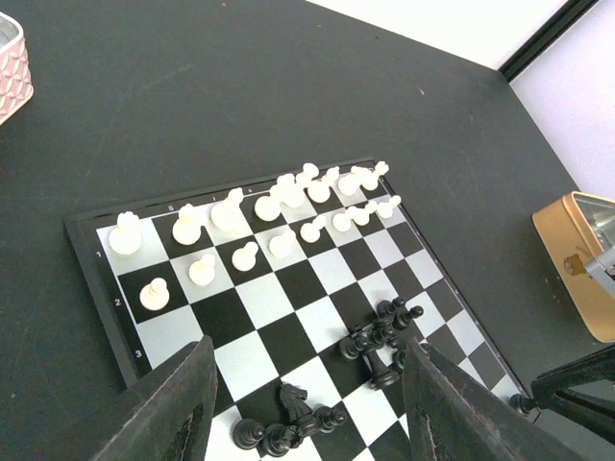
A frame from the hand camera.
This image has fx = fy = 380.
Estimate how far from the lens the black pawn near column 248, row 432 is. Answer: 19.7 cm
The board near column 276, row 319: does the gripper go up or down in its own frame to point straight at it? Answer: down
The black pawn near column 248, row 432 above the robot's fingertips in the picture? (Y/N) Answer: N
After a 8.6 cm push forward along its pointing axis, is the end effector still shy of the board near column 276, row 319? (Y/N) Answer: Y
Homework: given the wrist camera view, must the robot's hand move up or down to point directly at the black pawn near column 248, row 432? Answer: down
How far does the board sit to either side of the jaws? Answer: 2.4 cm left
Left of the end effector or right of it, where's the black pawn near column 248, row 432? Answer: left
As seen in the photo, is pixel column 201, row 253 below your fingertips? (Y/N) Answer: N
